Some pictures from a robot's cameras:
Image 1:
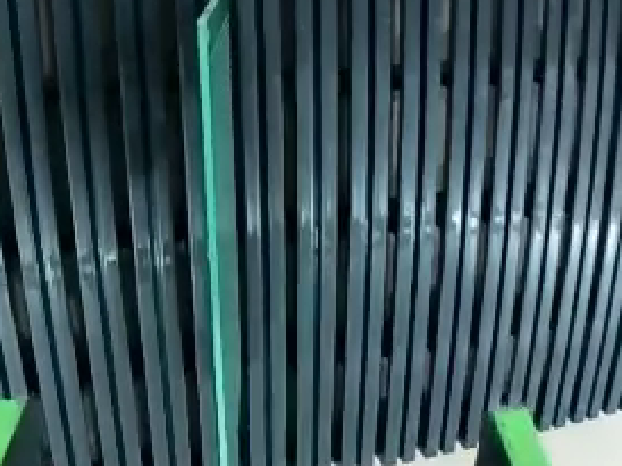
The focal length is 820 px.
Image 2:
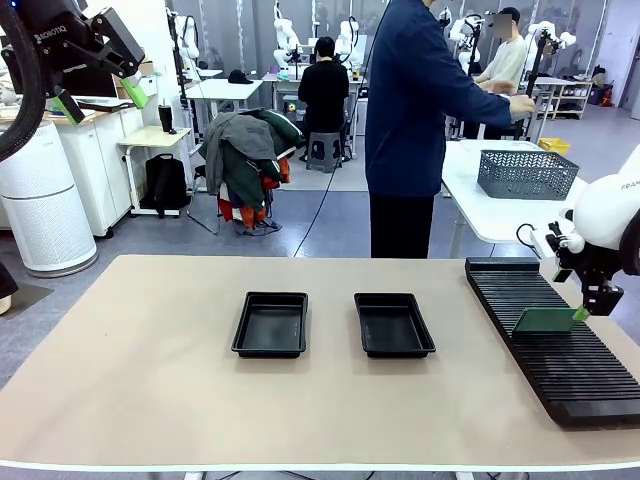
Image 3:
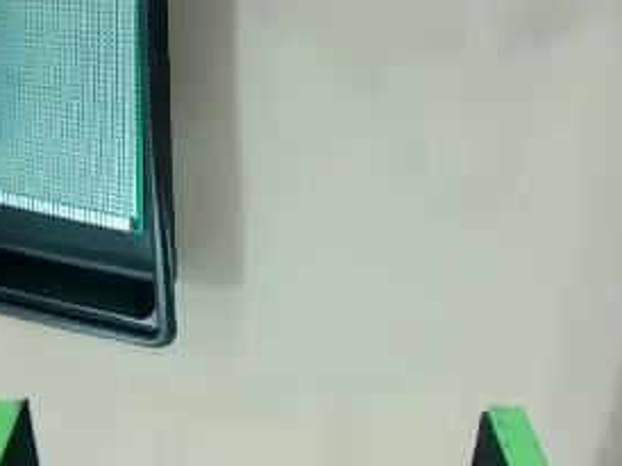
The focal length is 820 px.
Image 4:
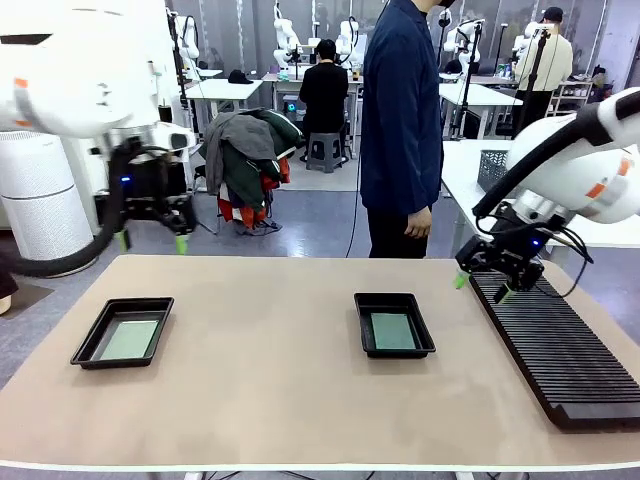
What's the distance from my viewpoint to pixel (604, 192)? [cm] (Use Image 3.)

Approx. 24 centimetres.

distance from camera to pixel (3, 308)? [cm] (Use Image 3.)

Approx. 30 centimetres.

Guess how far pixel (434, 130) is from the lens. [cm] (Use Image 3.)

Approx. 25 centimetres.

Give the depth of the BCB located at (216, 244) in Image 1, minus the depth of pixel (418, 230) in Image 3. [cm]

-4 centimetres.

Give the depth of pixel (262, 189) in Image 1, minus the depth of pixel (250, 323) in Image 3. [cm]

-7 centimetres.

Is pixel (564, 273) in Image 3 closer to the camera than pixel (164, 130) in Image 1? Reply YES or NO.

NO.

